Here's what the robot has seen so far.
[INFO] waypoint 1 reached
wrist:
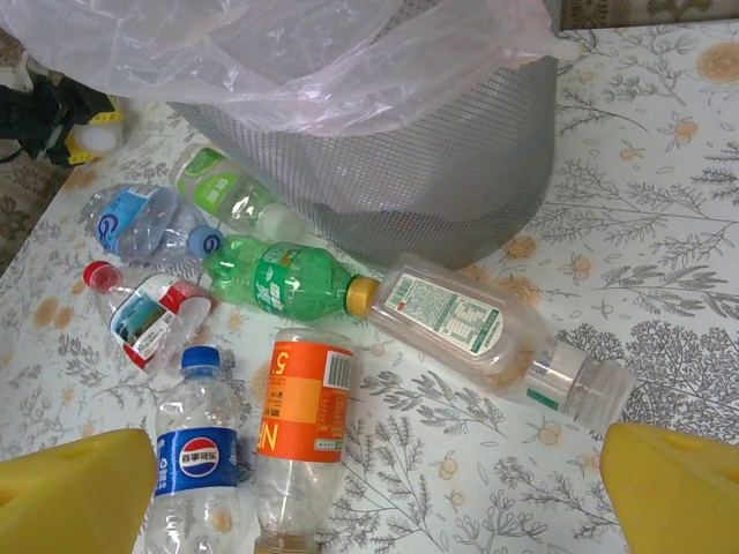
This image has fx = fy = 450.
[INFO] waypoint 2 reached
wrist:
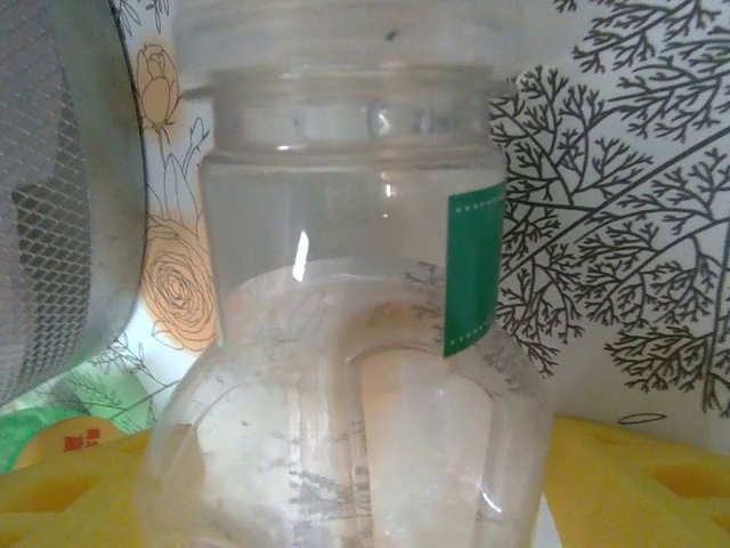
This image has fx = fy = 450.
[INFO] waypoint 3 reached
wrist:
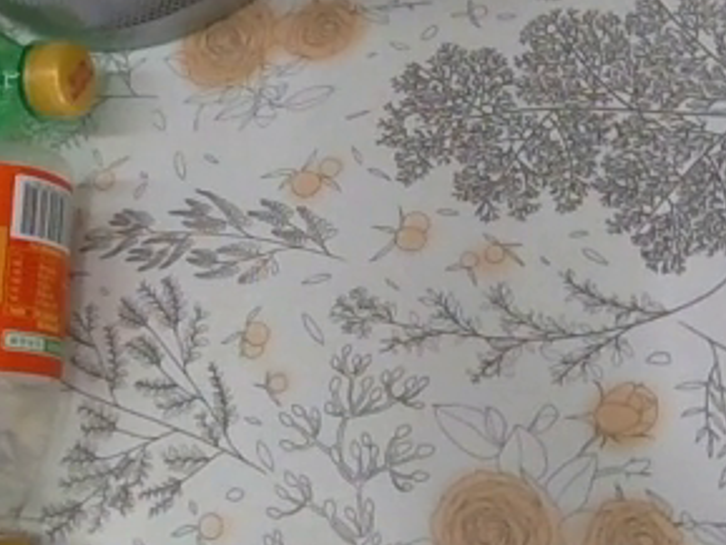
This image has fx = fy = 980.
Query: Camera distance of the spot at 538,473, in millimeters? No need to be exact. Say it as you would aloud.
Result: Three hundred twenty-three millimetres.
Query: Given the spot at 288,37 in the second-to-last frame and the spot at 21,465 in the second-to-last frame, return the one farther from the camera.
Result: The spot at 21,465 in the second-to-last frame.
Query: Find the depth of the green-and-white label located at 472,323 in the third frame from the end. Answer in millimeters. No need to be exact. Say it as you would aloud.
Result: Two hundred seventy-one millimetres.
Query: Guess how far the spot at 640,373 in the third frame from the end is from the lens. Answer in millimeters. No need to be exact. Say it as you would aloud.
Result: Two hundred seventy-eight millimetres.
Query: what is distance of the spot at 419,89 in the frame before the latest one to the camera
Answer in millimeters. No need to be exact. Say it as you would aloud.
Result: Eighty-one millimetres.
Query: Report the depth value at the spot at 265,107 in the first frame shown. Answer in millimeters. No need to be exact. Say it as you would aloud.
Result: One hundred seventy-one millimetres.
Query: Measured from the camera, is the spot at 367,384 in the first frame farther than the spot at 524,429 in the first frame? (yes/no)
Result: Yes.
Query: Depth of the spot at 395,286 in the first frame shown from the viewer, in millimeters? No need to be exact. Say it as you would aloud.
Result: Three hundred two millimetres.
